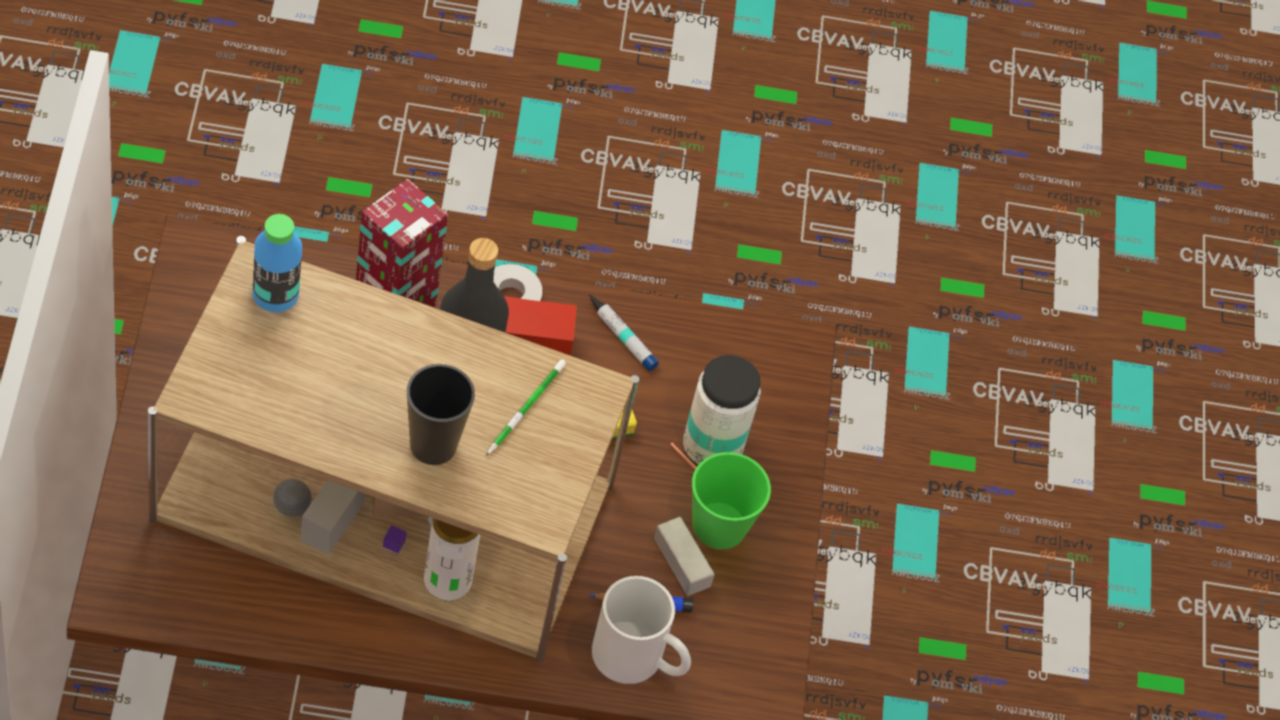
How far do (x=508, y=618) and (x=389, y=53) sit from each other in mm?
1431

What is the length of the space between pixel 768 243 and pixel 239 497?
1276 mm

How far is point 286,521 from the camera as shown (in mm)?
3359

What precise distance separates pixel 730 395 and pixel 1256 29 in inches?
69.05

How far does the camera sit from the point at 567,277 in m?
4.347

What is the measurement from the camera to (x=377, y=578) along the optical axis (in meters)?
3.335

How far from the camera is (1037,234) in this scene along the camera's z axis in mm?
4502

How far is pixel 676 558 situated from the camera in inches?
133.06

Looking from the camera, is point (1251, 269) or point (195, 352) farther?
point (1251, 269)

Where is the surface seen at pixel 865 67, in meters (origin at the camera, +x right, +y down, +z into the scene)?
(0.346, -0.448, 4.637)

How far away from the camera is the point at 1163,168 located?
15.106 ft

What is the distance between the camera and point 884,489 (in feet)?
13.843

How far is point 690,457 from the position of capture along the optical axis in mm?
3483

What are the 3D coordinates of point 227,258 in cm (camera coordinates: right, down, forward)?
(-48.5, -11.9, 355.9)

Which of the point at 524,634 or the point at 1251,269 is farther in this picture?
the point at 1251,269

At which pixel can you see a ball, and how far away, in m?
(292, 497), 3.331 m

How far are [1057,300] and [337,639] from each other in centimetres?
152.9

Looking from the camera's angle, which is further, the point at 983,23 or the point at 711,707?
the point at 983,23
